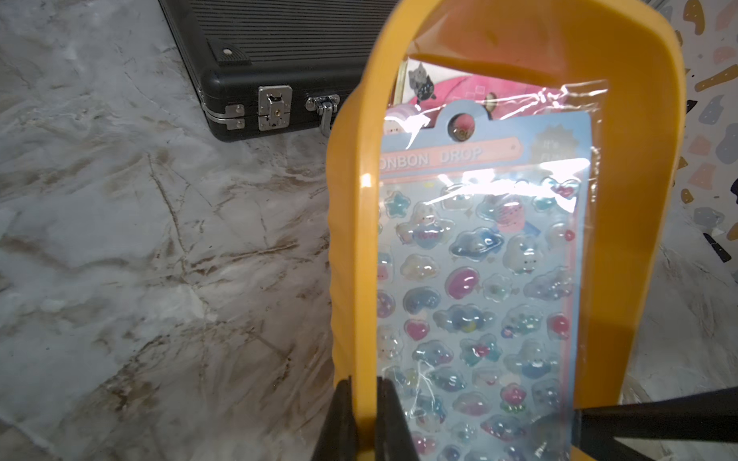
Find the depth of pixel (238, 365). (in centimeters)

17.1

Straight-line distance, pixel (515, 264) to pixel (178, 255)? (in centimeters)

21.3

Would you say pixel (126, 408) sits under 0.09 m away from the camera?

no

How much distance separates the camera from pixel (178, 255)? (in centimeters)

19.0

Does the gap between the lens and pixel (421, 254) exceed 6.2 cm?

yes

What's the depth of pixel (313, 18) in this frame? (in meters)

0.258

